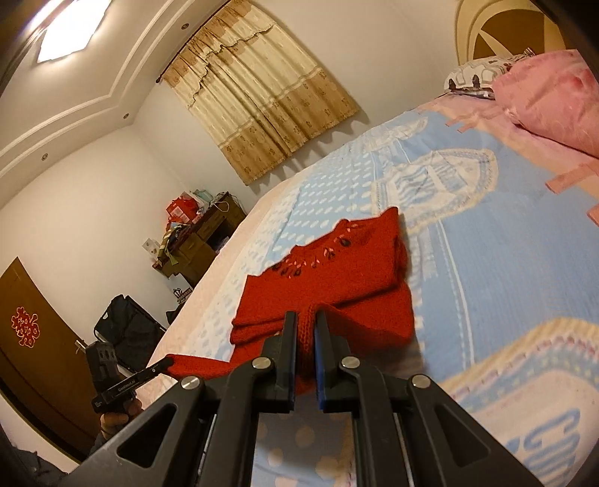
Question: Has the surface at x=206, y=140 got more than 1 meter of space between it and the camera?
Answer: yes

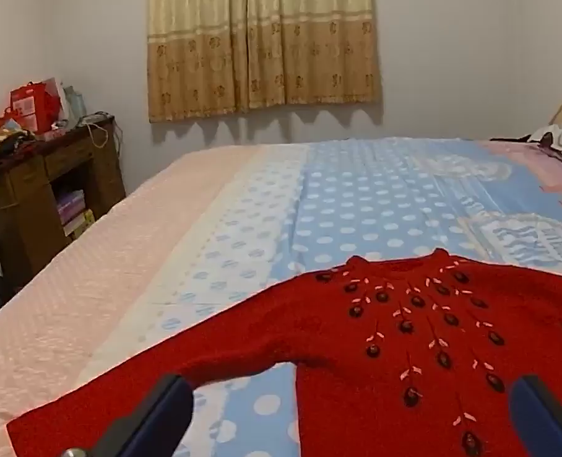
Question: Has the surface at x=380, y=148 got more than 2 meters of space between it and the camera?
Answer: no

